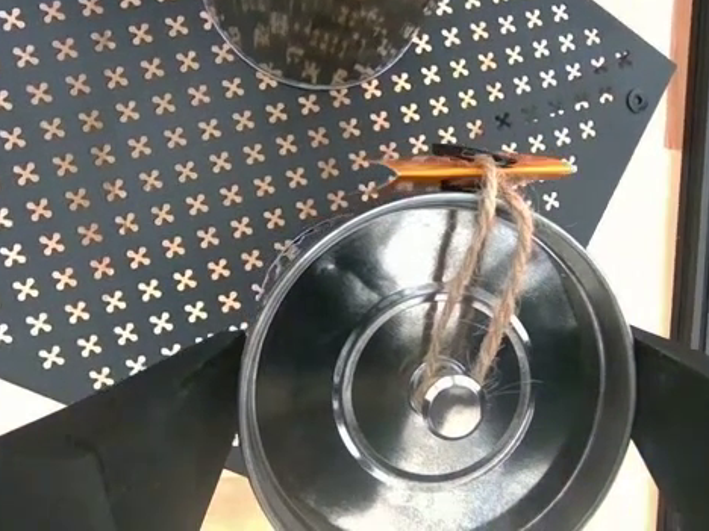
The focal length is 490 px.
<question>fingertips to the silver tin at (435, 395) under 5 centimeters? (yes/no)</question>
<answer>yes</answer>
